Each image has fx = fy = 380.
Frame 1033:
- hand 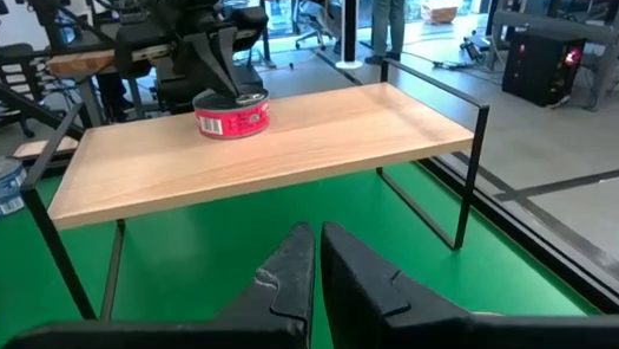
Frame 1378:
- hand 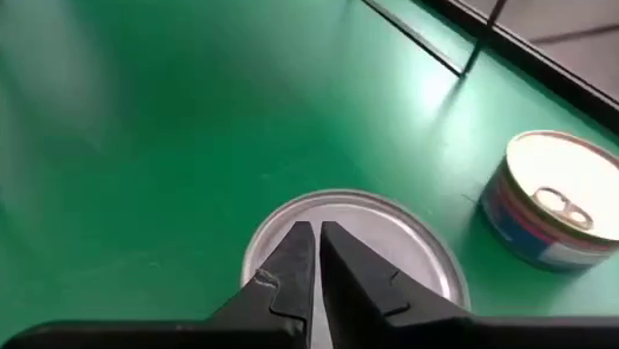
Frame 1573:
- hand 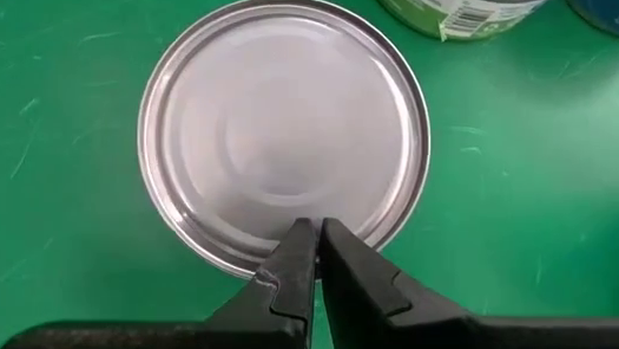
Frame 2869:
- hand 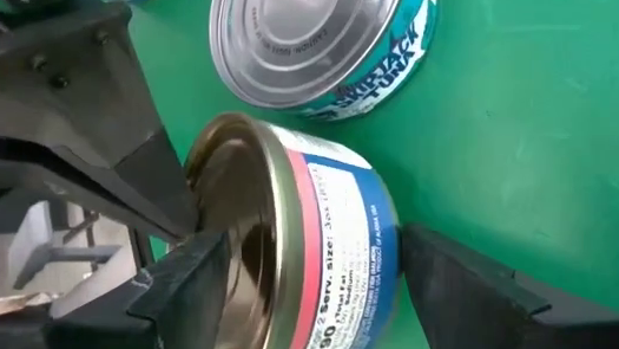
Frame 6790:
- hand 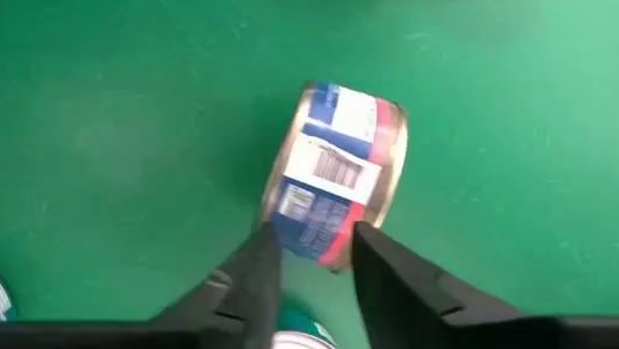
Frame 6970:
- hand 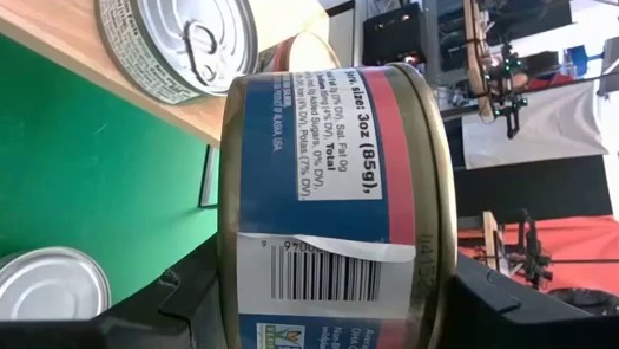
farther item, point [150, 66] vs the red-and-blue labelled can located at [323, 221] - Point [150, 66]
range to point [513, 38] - 3.73 m
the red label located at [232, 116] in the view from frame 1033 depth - 0.39 m
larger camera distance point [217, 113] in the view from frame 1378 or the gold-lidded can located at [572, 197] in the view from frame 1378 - Point [217, 113] in the view from frame 1378
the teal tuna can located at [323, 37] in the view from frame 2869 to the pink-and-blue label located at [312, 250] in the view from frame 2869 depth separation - 0.03 m
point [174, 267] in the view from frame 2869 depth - 0.07 m
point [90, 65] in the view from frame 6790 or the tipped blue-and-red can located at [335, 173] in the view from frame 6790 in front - The tipped blue-and-red can located at [335, 173] in the view from frame 6790
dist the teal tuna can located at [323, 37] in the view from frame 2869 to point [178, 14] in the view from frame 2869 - 0.14 m
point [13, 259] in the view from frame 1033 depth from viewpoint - 0.47 m
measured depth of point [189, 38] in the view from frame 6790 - 0.21 m
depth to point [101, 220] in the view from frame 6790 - 0.21 m
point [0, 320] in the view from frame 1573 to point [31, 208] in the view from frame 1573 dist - 0.04 m
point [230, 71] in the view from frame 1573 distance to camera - 0.13 m
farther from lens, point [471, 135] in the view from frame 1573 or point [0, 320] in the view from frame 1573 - Point [471, 135] in the view from frame 1573
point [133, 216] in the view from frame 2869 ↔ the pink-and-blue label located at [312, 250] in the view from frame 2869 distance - 0.07 m
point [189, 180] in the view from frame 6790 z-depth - 0.22 m
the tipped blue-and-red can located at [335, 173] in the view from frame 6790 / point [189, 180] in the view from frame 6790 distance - 0.12 m
